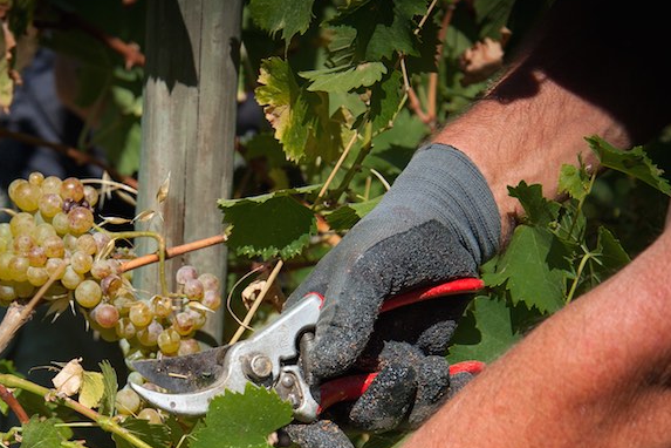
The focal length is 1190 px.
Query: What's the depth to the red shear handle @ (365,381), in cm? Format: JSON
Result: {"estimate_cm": 69.1}
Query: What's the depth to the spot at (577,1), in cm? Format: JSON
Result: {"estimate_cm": 78.4}
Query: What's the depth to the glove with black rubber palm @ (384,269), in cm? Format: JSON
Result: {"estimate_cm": 67.0}
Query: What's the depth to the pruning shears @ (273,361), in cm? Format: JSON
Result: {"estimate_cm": 67.6}
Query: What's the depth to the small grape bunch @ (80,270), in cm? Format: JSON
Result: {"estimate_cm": 68.0}
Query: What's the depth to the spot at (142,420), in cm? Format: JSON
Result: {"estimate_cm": 67.1}
